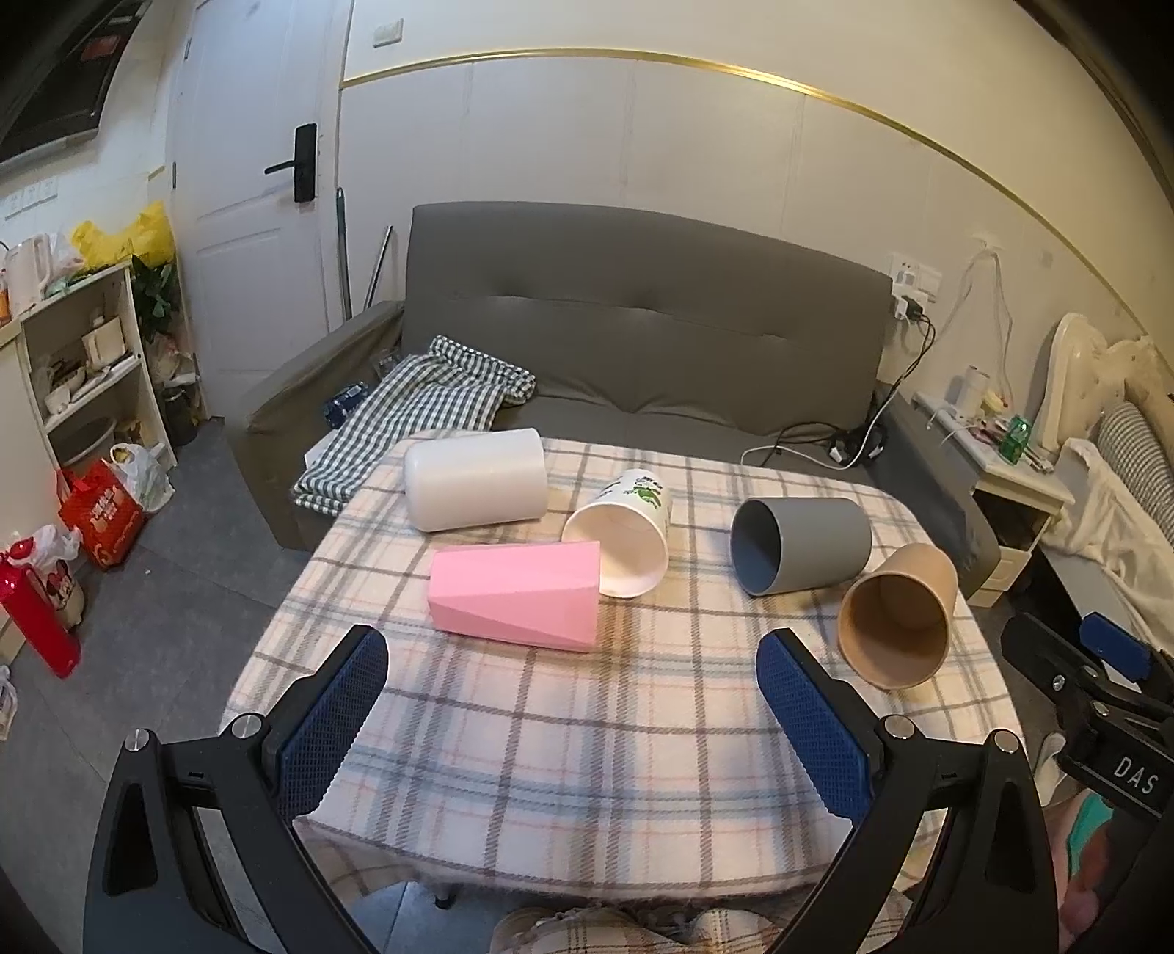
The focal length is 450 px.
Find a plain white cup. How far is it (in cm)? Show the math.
Location: (478, 479)
Edges: (404, 487), (546, 470)
Size in pixels = sqrt((546 - 404)^2 + (487 - 470)^2) = 143 px
Physical size ≈ 10.2 cm
Depth = focal length * physical size / size in pixels = 450 * 10.2 / 143 = 32.1 cm
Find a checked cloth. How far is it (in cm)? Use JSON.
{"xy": [412, 412], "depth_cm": 79.2}
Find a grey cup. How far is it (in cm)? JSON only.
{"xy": [800, 544], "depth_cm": 27.3}
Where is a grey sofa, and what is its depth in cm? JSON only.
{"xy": [646, 331], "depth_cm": 91.0}
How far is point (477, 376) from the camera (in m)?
0.962
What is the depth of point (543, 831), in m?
0.174
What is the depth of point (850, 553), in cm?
28.4
